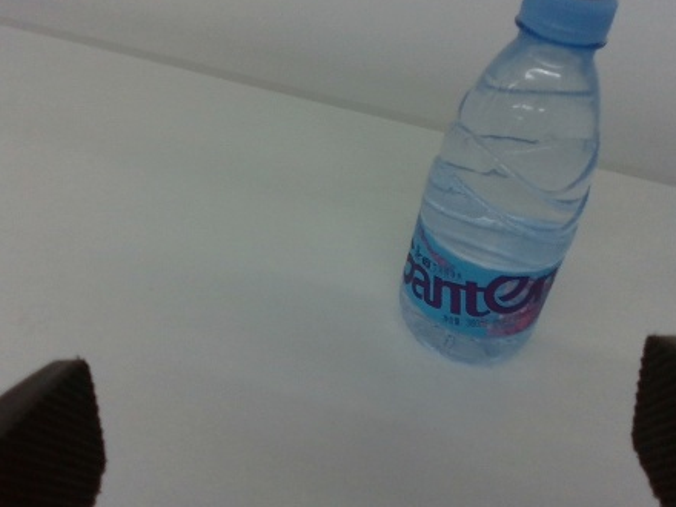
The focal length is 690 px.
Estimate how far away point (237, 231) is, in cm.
38.1
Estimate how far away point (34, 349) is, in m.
0.294
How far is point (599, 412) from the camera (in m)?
0.318
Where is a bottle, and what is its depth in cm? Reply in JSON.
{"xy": [504, 198], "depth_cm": 25.6}
